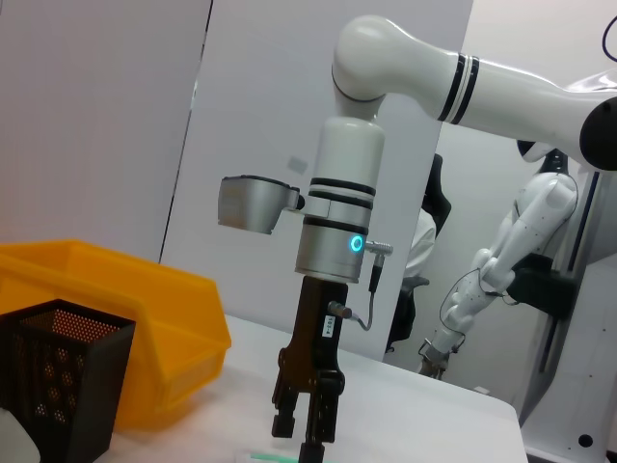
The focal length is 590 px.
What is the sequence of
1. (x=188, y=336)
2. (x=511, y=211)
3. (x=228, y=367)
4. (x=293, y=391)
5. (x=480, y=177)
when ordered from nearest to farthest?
1. (x=293, y=391)
2. (x=188, y=336)
3. (x=228, y=367)
4. (x=511, y=211)
5. (x=480, y=177)

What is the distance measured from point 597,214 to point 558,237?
0.532 ft

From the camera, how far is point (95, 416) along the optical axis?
1.431 feet

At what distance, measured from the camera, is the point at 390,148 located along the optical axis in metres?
0.896

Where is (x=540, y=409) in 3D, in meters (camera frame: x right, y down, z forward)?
(0.806, 0.595, 2.007)

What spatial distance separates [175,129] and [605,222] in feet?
5.027

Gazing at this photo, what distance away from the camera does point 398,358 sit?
2.701 metres

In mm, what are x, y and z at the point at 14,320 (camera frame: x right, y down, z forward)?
(-198, 60, 408)

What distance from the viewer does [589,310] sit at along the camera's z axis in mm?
1952

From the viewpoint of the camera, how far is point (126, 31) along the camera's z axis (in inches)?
30.07

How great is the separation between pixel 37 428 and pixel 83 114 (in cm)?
42.9

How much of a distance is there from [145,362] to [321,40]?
60.5 centimetres

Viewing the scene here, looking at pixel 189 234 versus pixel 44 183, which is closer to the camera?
pixel 44 183

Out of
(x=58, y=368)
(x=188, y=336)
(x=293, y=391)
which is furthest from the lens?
(x=188, y=336)

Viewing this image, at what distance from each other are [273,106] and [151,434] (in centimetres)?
56.9

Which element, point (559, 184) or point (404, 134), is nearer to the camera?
point (404, 134)

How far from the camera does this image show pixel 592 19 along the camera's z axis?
2.373 meters

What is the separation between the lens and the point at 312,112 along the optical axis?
3.019 ft

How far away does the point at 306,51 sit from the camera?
917 mm

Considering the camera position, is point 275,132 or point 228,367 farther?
point 275,132

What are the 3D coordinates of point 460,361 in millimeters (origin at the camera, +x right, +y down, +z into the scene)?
(712, 574, 2660)

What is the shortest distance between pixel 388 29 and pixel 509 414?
0.543 metres

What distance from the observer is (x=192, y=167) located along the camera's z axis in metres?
0.971
